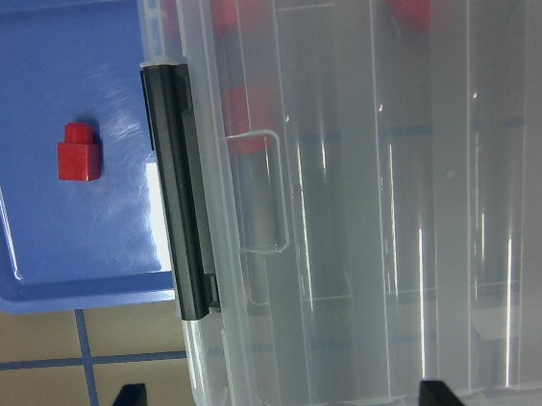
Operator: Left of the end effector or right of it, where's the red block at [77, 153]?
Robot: left
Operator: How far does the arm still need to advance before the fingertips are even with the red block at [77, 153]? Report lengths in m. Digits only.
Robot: 0.30
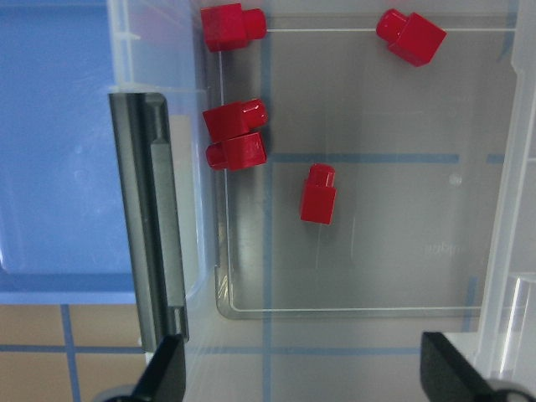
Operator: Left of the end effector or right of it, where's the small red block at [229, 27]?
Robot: left
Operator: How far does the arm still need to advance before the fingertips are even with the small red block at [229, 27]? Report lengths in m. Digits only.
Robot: 0.21
